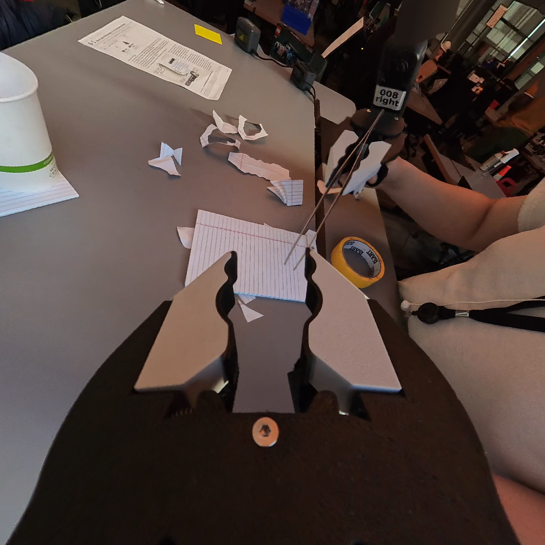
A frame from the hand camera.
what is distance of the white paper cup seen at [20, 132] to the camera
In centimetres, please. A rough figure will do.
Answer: 22
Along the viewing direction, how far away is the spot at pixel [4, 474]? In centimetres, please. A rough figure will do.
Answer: 17
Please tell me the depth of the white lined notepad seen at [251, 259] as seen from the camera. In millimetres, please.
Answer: 339
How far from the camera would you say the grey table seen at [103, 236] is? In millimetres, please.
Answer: 283
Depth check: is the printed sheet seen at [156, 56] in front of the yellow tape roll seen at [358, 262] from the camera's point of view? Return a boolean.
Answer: False
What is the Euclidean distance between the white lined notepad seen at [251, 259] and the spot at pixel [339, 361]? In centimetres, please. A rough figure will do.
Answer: 28
